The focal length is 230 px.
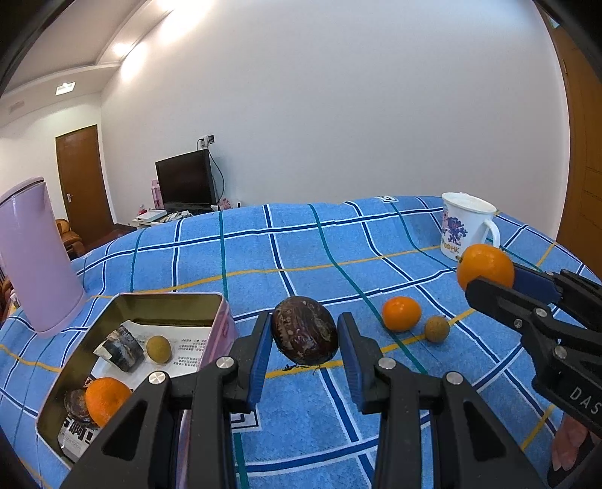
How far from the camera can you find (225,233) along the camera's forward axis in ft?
1.142

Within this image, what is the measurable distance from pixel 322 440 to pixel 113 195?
4465mm

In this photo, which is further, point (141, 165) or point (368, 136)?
point (141, 165)

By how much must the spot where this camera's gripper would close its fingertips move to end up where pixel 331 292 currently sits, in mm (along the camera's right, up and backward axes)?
(33, -4, -136)

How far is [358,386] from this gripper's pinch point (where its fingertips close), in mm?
63

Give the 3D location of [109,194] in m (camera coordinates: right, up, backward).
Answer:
(-3.455, 1.158, -2.915)

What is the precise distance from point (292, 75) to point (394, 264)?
1402 mm

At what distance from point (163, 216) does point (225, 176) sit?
789mm

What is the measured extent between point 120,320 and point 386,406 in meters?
0.280

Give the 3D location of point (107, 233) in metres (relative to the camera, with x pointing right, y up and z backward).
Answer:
(-3.532, 0.459, -3.021)

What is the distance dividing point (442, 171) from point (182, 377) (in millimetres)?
1358

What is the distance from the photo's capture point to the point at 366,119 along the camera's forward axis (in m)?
1.081

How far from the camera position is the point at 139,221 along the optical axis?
1.893 m

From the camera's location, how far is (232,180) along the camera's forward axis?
5.426 feet

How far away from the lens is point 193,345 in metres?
0.199

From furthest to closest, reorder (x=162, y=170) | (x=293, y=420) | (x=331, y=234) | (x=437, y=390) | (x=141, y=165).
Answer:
(x=141, y=165) → (x=162, y=170) → (x=331, y=234) → (x=293, y=420) → (x=437, y=390)

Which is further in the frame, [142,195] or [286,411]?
[142,195]

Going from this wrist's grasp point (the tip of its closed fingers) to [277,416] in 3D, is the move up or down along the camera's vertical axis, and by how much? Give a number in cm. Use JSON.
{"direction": "down", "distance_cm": 7.9}

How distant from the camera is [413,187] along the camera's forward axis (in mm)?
1149

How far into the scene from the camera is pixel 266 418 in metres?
0.137

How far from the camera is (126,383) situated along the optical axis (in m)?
0.147

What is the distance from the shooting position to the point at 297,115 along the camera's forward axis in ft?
4.026

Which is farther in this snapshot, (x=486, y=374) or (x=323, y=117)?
(x=323, y=117)

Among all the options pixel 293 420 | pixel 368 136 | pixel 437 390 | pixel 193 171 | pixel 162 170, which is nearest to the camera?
pixel 437 390

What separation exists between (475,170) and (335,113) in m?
0.857

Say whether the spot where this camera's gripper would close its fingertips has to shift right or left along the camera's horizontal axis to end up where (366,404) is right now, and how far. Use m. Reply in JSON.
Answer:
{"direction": "right", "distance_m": 0.021}

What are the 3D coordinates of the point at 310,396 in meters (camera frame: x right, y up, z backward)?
(0.005, -0.104, -0.153)
